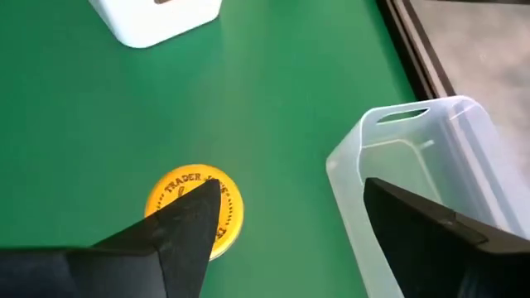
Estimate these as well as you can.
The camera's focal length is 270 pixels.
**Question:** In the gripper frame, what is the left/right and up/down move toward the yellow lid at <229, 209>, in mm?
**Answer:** left by 29 millimeters and down by 23 millimeters

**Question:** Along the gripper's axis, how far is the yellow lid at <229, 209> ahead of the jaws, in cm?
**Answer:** 2 centimeters

